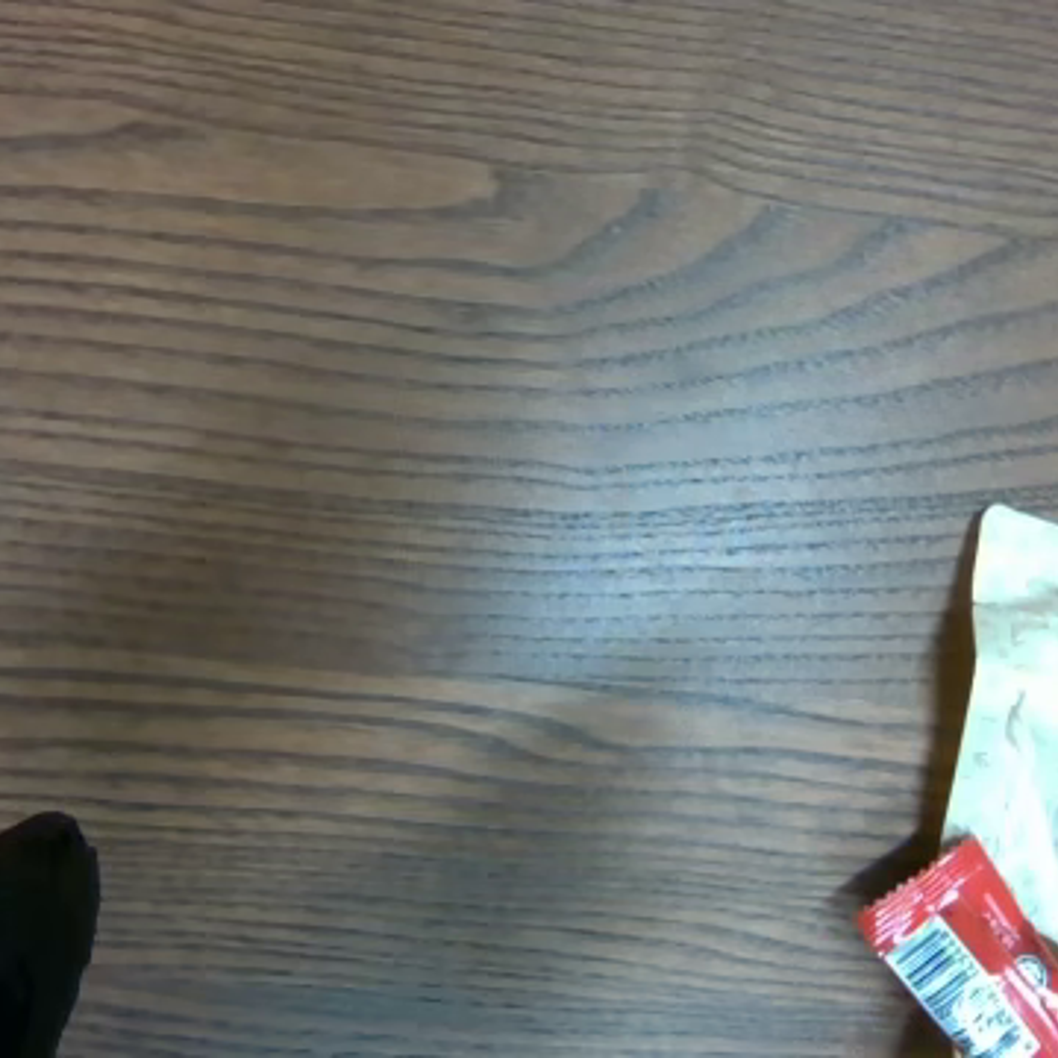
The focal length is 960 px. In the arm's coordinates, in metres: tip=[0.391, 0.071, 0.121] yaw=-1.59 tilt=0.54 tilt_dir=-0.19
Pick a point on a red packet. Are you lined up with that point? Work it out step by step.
Red packet: at (950, 936)
Spot straight below the gripper: (523, 719)
Gap right in the picture ≈ 0.096 m
Gap up in the picture ≈ -0.046 m
Picture right, in the arm's axes = (cos(yaw), sin(yaw)) = (cos(-1.59), sin(-1.59)) = (-0.019, -1.000)
Picture up, in the arm's axes = (-sin(yaw), cos(yaw)) = (1.000, -0.019)
Move = gap right * picture right + gap up * picture up = 0.096 * (-0.019, -1.000) + (-0.046) * (1.000, -0.019) = (-0.048, -0.095) m
Goal = tip + move = (0.391, 0.071) + (-0.048, -0.095) = (0.343, -0.024) m
Distance to move = sqrt((-0.048)^2 + (-0.095)^2) = 0.106 m
Lined up (within 0.02 m)? 0.106 >= 0.02, so no
